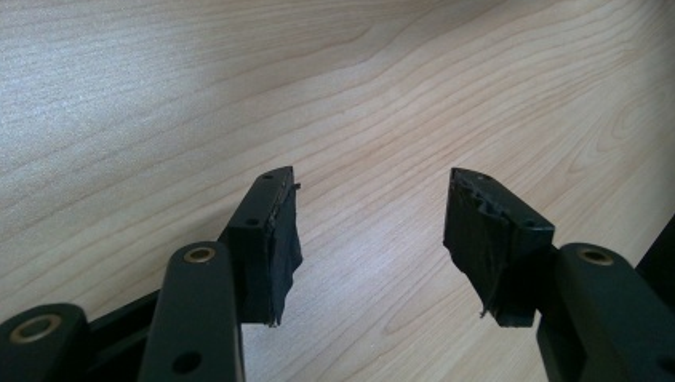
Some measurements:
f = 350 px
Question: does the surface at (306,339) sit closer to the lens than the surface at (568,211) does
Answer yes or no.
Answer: Yes.

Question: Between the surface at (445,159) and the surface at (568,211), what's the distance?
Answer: Roughly 13.2 cm in a straight line.

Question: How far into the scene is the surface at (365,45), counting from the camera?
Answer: The surface at (365,45) sits about 15.4 cm away.

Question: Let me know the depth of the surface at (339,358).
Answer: Looks like 14.9 cm.

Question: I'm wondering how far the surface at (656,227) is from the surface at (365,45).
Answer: Looks like 36.3 cm.

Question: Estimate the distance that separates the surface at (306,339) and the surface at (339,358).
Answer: I'd say 2.0 cm.

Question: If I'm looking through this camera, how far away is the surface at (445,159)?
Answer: Maybe 18.1 cm.

